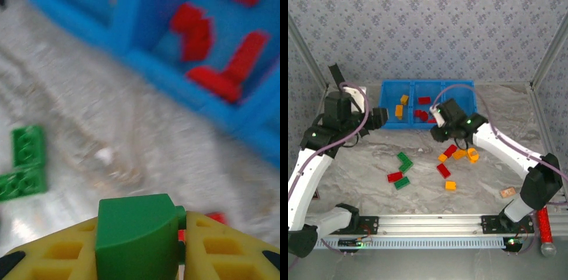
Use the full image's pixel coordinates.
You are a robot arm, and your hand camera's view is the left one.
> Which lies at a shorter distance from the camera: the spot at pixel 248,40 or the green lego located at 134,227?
the green lego located at 134,227
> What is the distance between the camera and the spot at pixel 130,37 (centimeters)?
23 cm
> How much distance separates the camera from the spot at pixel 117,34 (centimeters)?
24 cm
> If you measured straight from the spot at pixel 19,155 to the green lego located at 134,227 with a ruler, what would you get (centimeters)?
24 cm
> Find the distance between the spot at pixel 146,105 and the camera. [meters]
0.29 m
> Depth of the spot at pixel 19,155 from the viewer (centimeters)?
27 cm
